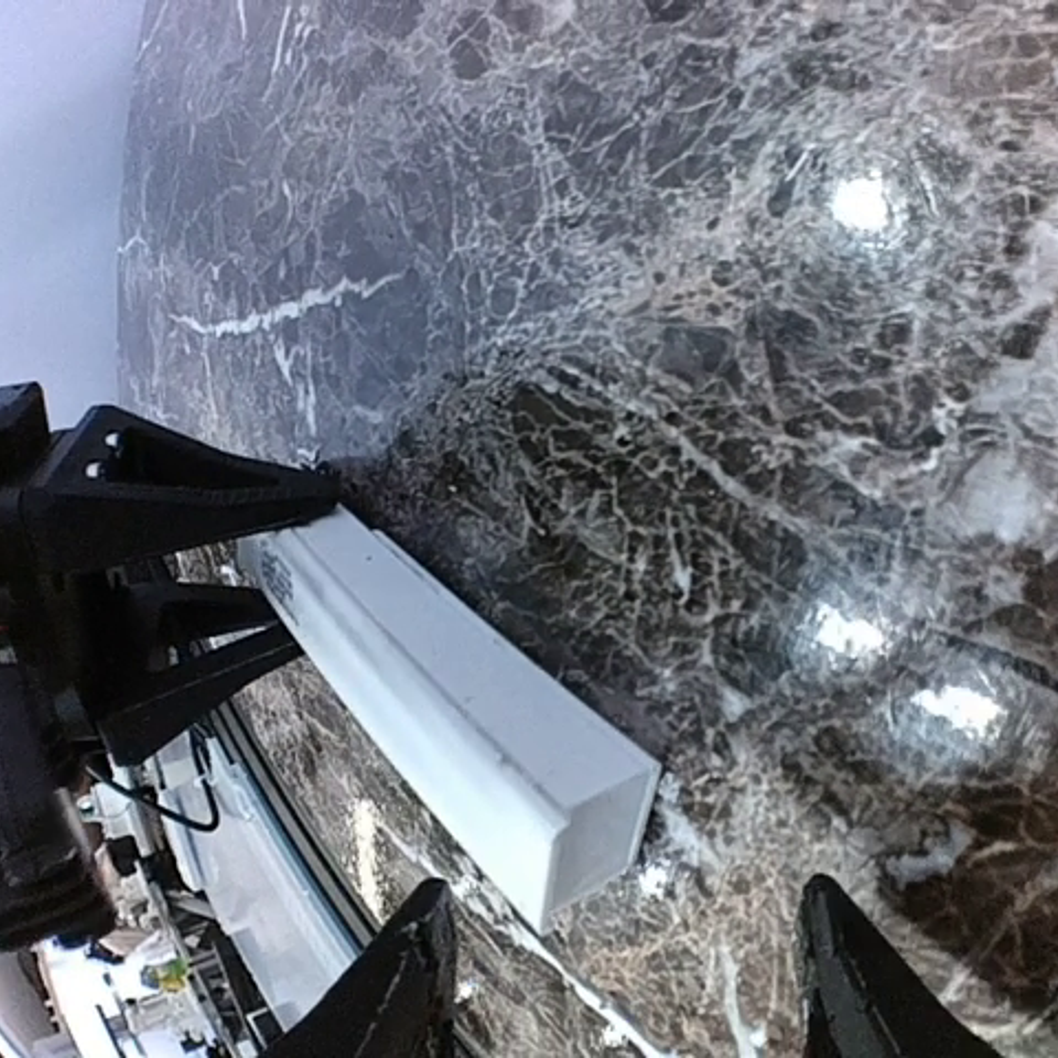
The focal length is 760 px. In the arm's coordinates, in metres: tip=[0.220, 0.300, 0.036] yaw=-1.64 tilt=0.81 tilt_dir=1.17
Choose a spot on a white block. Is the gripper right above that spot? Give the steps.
White block: at (538, 787)
Spot straight below the gripper: (753, 828)
Error right in the picture ≈ -0.026 m
Error up in the picture ≈ 0.007 m
Picture right, in the arm's axes = (cos(yaw), sin(yaw)) = (cos(-1.64), sin(-1.64)) = (-0.069, -0.998)
Picture up, in the arm's axes = (-sin(yaw), cos(yaw)) = (0.998, -0.069)
Move = error right × picture right + error up × picture up = -0.026 × (-0.069, -0.998) + 0.007 × (0.998, -0.069) = (0.009, 0.025) m
Goal = tip + move = (0.220, 0.300) + (0.009, 0.025) = (0.229, 0.325) m
Length of the move = √(0.009² + 0.025²) = 0.027 m
Lined up (within 0.02 m)? 0.027 ≥ 0.02, so no
